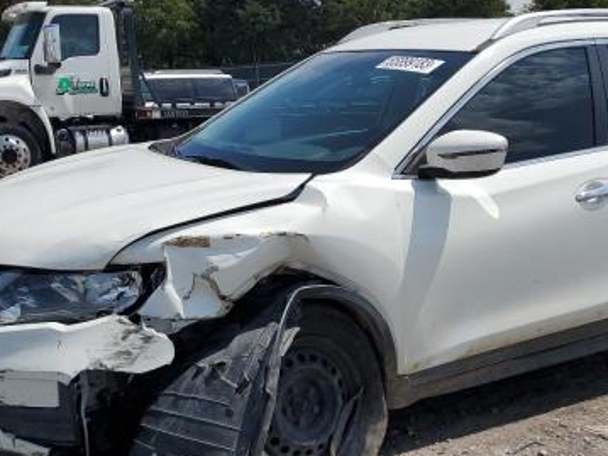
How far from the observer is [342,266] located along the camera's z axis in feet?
12.1

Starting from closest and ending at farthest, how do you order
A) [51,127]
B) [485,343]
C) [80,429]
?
[80,429] → [485,343] → [51,127]

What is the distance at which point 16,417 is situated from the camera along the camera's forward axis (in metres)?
3.31

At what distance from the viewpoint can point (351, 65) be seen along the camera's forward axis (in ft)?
15.5

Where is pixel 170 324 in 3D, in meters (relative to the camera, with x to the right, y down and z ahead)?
(-0.46, 0.33, 3.38)

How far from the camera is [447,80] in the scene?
13.7ft

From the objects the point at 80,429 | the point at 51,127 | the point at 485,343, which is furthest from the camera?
the point at 51,127

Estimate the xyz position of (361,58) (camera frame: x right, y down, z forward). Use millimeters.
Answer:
(279, -813, 4735)

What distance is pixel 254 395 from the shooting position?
3.30 meters

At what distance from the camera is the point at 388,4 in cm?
6996

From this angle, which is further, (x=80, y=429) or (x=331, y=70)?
(x=331, y=70)

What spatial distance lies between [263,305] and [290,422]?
49cm

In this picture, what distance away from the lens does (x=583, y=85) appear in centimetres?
454

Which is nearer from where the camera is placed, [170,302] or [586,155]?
[170,302]

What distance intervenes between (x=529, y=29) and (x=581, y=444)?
6.21ft

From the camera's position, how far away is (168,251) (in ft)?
11.1

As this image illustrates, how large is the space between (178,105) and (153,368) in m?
13.2

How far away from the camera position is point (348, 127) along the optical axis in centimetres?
422

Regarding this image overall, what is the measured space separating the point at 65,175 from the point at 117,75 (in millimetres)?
11279

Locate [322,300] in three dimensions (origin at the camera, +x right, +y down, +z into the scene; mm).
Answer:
(71, 275, 3669)

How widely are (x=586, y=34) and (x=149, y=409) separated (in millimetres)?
2744

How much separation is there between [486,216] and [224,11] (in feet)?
218
